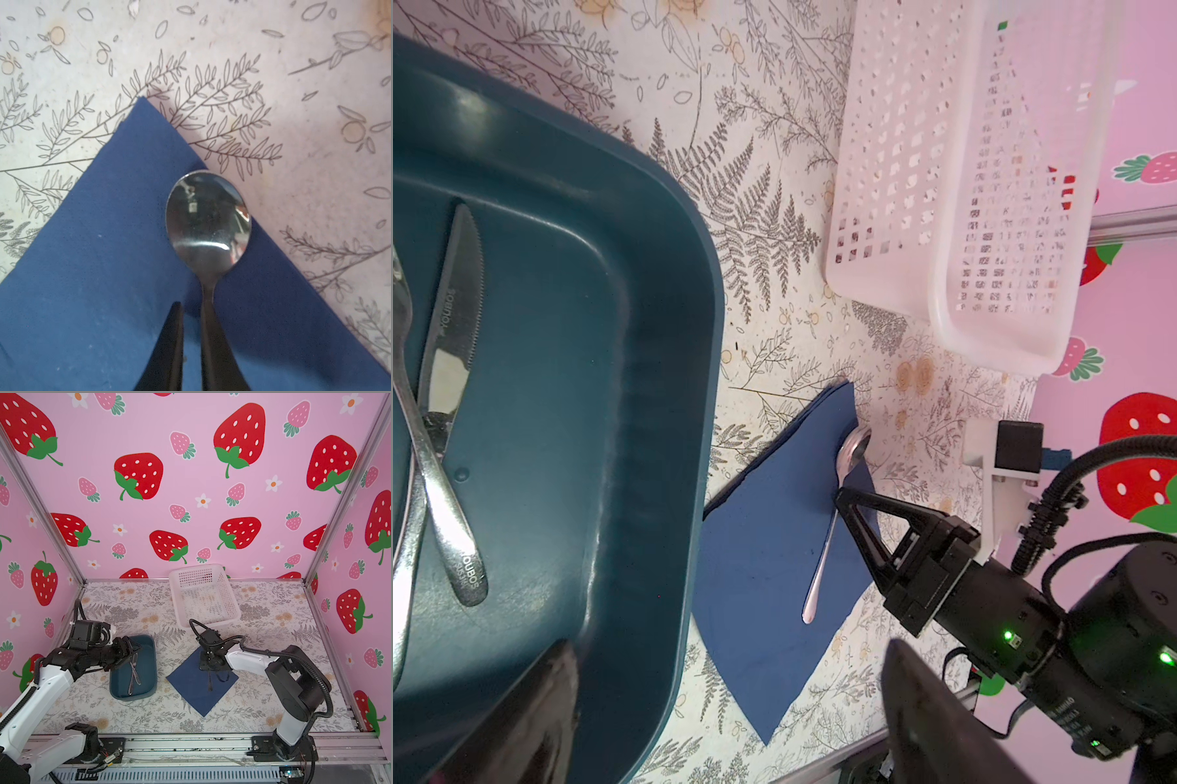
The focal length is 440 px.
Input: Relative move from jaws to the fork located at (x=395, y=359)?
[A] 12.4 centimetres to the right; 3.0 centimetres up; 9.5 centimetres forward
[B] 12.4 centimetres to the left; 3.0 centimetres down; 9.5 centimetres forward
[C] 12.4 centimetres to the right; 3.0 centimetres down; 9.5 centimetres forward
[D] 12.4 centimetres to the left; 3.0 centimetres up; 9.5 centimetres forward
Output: [D]
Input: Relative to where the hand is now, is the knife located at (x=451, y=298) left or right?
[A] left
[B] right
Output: [A]
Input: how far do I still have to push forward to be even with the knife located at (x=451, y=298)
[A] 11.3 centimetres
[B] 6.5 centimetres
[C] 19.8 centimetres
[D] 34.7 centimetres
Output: [A]
